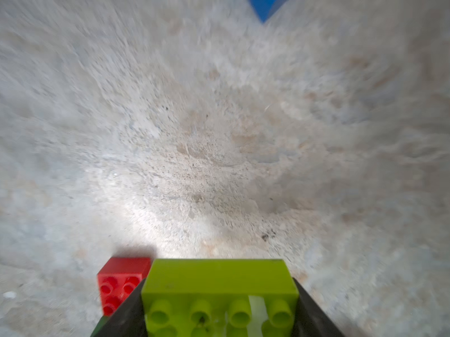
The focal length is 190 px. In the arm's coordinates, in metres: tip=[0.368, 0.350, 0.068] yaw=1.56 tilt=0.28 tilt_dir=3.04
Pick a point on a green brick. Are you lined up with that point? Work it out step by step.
Green brick: at (204, 297)
Spot straight below the gripper: (217, 285)
Offset right in the picture ≈ -0.005 m
Offset up in the picture ≈ 0.014 m (as if seen from straight overhead; perspective puts the point's pixel below the landing spot)
Picture right, in the arm's axes = (cos(yaw), sin(yaw)) = (cos(1.56), sin(1.56)) = (0.011, 1.000)
Picture up, in the arm's axes = (-sin(yaw), cos(yaw)) = (-1.000, 0.011)
Move = offset right * picture right + offset up * picture up = -0.005 * (0.011, 1.000) + 0.014 * (-1.000, 0.011) = (-0.014, -0.005) m
New position = tip + move = (0.368, 0.350) + (-0.014, -0.005) = (0.354, 0.345) m
Length of the move = sqrt((-0.014)^2 + (-0.005)^2) = 0.015 m
Lined up (within 0.02 m)? 0.015 < 0.02, so yes
